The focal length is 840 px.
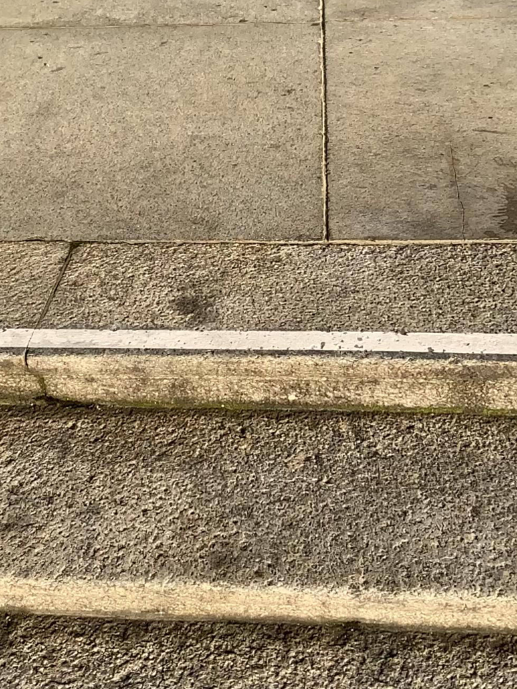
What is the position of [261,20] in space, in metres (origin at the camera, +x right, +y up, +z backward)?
(0.01, 1.04, -2.65)

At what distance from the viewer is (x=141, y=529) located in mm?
1208

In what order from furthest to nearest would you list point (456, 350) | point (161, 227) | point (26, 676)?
point (161, 227) → point (456, 350) → point (26, 676)

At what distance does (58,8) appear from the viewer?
285 cm

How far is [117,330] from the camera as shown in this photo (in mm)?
1325

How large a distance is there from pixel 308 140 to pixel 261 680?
117 centimetres

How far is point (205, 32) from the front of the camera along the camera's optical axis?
2569 millimetres

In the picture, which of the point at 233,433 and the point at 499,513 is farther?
the point at 233,433

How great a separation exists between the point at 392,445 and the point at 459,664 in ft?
1.04

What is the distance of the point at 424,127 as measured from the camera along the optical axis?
6.31ft

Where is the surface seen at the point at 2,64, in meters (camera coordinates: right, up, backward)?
(-0.74, 0.81, -2.40)

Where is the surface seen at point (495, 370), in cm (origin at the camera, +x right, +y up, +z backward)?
(36, -4, -130)

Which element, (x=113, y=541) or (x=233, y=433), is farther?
(x=233, y=433)

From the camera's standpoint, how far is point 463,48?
7.79ft

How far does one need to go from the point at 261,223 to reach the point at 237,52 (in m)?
1.01

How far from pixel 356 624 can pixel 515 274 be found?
0.63 meters

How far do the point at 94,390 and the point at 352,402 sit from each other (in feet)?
1.37

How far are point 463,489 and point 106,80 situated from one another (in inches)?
60.9

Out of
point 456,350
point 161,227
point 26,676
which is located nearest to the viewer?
point 26,676

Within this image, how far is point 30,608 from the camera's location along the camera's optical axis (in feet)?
4.08

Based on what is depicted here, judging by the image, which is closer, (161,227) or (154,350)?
(154,350)

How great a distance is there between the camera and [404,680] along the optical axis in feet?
3.82

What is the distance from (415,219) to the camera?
1.60m
